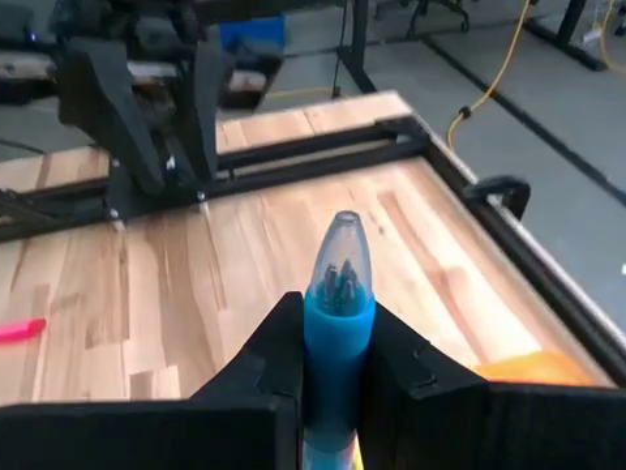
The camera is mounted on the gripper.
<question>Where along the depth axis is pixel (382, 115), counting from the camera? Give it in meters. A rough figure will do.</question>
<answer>Around 0.67 m.</answer>
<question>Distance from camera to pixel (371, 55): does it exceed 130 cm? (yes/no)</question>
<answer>yes</answer>
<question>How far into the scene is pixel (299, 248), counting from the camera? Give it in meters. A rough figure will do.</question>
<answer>0.48 m, roughly.</answer>
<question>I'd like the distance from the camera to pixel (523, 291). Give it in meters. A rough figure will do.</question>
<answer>Looks like 0.44 m.</answer>
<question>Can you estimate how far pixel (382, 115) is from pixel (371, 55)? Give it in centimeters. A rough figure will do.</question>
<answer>232 cm</answer>
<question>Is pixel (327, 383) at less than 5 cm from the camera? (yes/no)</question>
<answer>no</answer>
